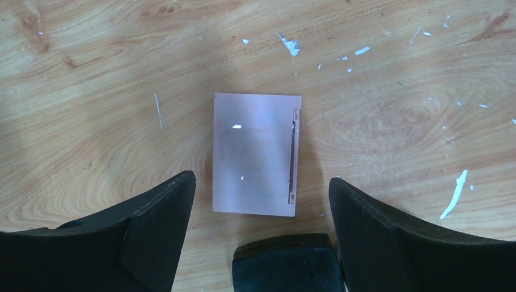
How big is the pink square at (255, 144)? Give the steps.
True size ≈ 7.2 cm
Endpoints: (251, 213), (258, 94)
Size in pixels = sqrt((258 - 251)^2 + (213 - 94)^2) = 119 px
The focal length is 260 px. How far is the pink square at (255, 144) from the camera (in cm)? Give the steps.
Distance = focal length * true size / size in pixels = 260 * 7.2 / 119 = 15.7 cm
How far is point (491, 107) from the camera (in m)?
0.154
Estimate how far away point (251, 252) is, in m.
0.161
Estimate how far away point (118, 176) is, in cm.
17.8
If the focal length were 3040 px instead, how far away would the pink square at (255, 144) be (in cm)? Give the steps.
Distance = focal length * true size / size in pixels = 3040 * 7.2 / 119 = 183.9 cm
